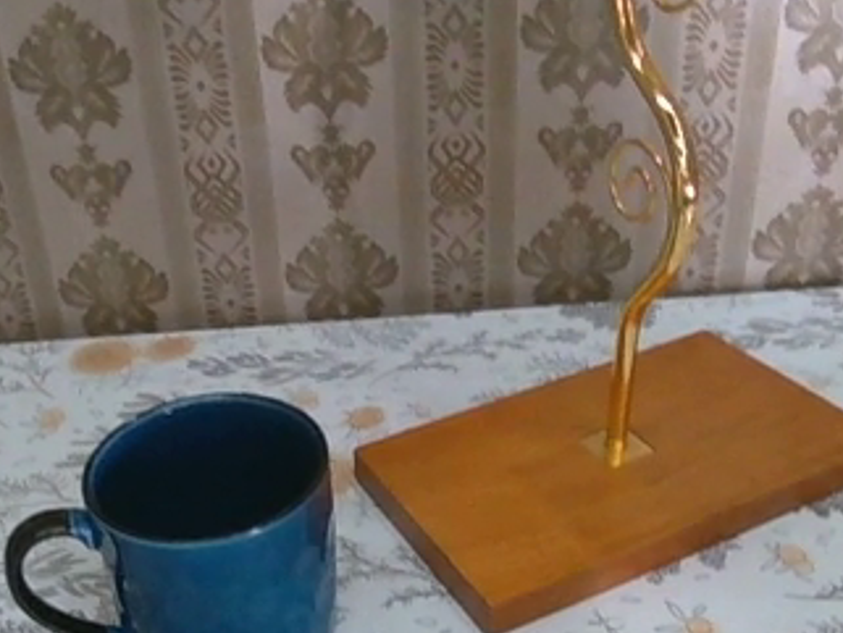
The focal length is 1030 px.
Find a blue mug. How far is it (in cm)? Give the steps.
Pixel: (219, 542)
Endpoints: (6, 547), (334, 547)
Span in the image = 334 − 6 = 328 px
Physical span ≈ 11.5 cm
Distance = focal length × physical span ÷ span in the image = 1030 × 11.5 ÷ 328 = 36.1 cm
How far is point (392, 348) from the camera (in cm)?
59.5
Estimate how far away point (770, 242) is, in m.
0.615
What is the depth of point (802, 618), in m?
0.393
